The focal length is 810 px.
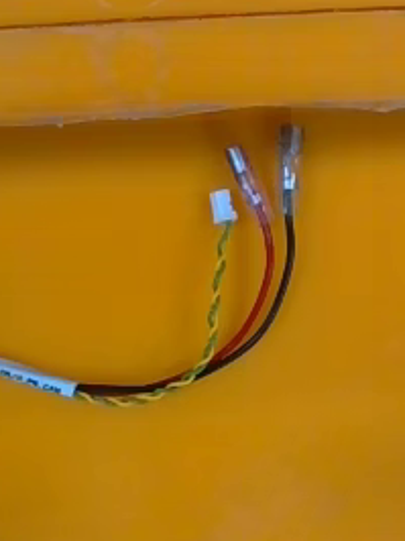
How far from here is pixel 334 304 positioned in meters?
0.22

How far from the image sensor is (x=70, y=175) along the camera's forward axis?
0.21 meters

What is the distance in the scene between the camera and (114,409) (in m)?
0.22

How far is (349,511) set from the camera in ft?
0.76

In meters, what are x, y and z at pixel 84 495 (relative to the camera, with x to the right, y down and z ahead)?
(-0.034, 0.064, 0.227)

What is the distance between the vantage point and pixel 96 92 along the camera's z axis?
13.9cm

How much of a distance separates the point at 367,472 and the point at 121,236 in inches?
3.82

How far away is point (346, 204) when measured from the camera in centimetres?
21.0

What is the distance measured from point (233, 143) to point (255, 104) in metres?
0.06

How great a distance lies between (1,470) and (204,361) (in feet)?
0.22

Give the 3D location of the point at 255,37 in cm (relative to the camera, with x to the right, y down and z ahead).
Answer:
(0.9, -4.0, 13.8)

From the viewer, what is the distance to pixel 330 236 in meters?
0.21

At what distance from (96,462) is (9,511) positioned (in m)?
0.03

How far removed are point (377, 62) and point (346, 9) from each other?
0.034 feet

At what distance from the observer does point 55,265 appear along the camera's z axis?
0.694 feet

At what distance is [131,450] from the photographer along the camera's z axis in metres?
0.22

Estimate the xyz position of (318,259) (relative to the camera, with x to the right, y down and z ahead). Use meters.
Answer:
(0.031, -0.003, 0.213)

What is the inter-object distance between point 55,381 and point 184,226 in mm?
54
